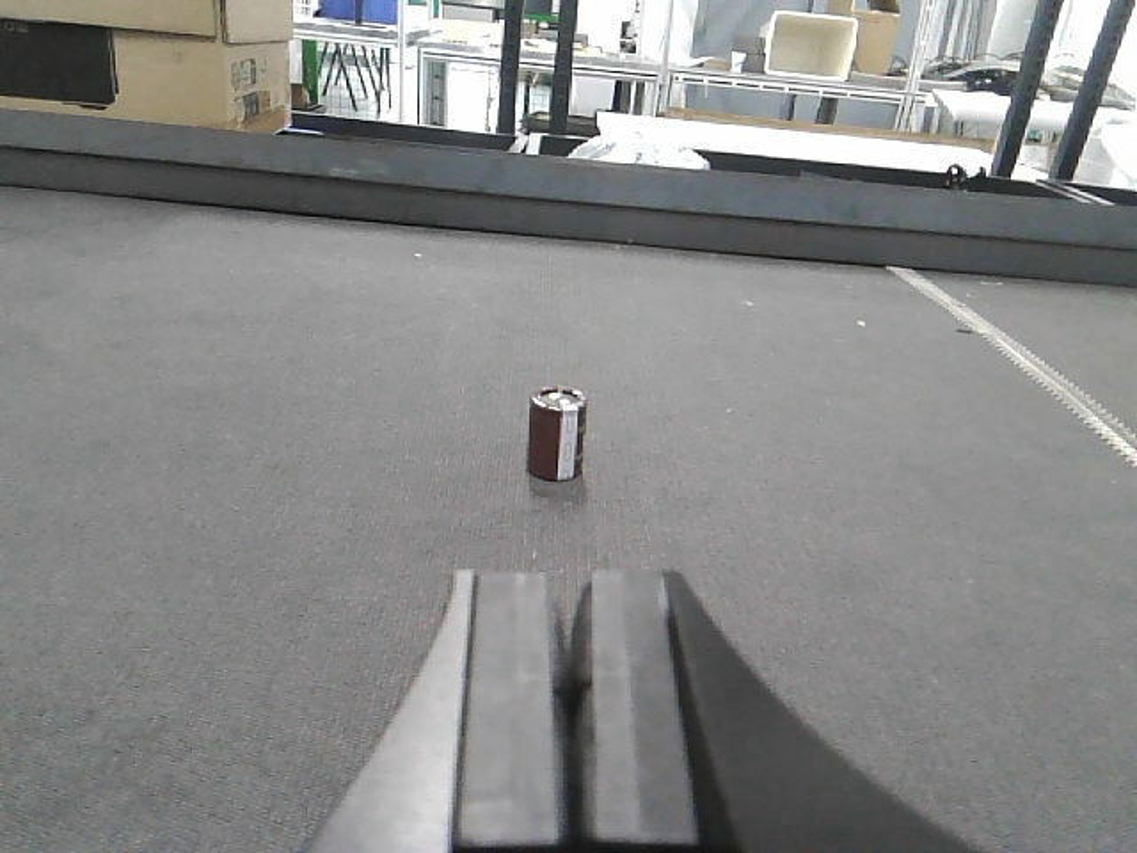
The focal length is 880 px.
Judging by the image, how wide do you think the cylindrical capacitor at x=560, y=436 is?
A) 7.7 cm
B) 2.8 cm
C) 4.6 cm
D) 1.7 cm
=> B
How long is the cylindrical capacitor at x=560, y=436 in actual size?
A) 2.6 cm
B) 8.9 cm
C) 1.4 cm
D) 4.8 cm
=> D
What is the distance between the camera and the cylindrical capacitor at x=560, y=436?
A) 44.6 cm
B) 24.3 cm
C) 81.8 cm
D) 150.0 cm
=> A
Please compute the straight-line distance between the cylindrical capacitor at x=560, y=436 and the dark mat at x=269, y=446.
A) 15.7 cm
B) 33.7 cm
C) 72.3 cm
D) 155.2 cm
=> A
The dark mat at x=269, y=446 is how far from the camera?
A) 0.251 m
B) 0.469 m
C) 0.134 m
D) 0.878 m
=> B
